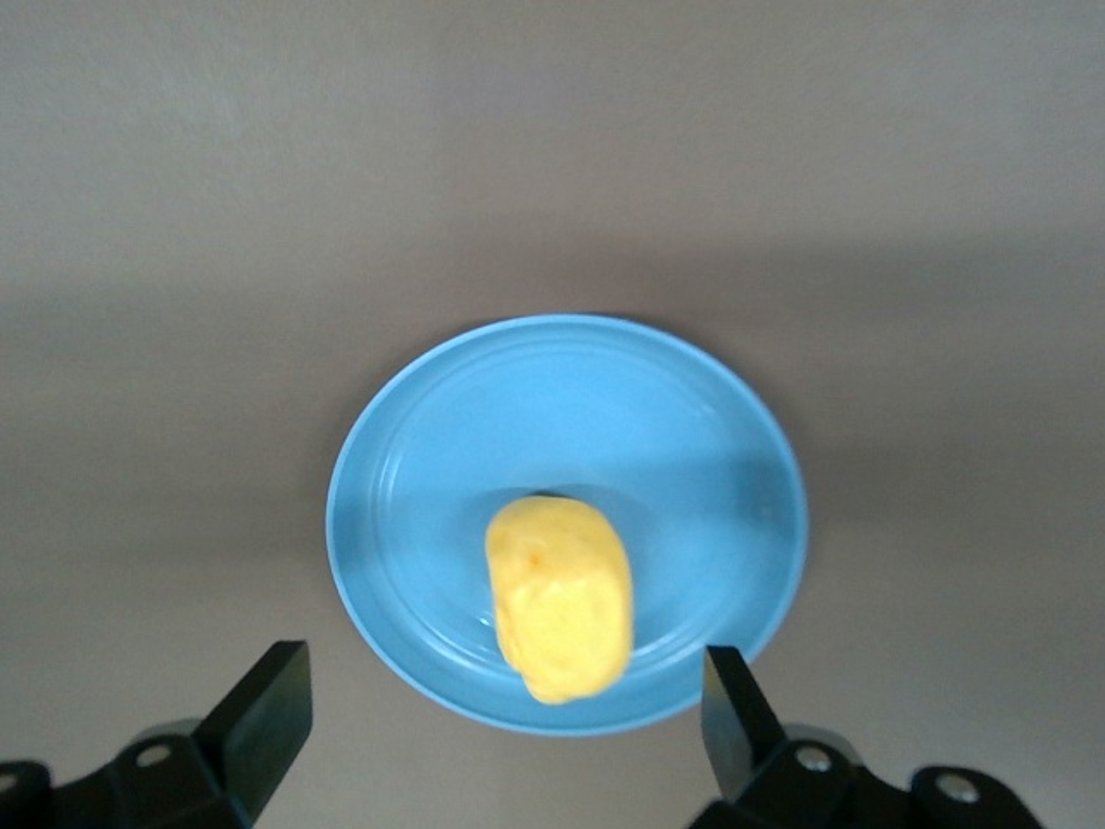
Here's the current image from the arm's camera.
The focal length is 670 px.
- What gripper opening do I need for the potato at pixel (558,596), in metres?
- 0.055 metres
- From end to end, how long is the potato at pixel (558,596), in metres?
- 0.083 metres
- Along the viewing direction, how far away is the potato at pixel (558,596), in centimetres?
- 25.9 centimetres
